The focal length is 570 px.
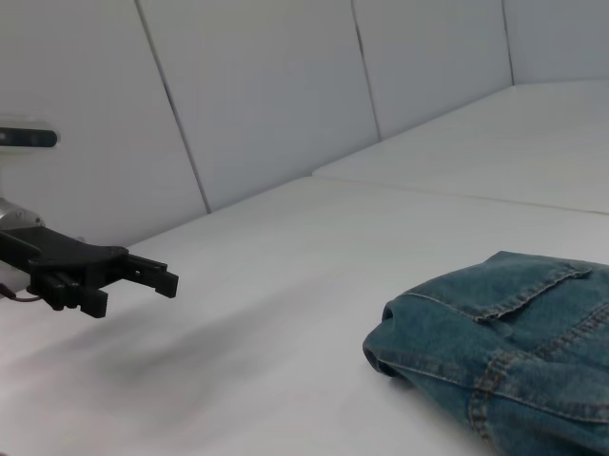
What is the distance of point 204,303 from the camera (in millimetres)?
640

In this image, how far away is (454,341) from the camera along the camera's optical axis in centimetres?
35.8

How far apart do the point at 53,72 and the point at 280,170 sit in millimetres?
400

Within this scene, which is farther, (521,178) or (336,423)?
(521,178)

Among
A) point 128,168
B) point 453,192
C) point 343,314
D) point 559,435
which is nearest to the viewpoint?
point 559,435

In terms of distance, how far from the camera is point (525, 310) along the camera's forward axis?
0.37 m

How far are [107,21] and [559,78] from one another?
0.90 meters

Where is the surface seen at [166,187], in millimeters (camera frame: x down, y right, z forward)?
(-69, -237, 948)

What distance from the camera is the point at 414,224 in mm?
697

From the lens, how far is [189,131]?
0.95 meters

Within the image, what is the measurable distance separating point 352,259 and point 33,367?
354 millimetres

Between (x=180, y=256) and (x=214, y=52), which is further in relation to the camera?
(x=214, y=52)

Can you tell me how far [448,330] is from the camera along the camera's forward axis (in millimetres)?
367

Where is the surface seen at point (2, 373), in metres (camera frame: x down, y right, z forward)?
(0.151, -0.322, 0.608)

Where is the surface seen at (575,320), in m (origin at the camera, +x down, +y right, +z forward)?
(0.055, 0.159, 0.349)

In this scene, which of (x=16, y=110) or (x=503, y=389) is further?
(x=16, y=110)

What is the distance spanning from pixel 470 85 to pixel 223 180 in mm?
601

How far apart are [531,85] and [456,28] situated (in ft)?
0.74

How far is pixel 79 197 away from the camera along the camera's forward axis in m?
0.88

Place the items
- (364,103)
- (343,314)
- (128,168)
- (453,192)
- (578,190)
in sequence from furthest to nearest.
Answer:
(364,103), (128,168), (453,192), (578,190), (343,314)

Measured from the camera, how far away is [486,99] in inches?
50.24

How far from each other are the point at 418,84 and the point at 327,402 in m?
0.89

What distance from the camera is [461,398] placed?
340 mm
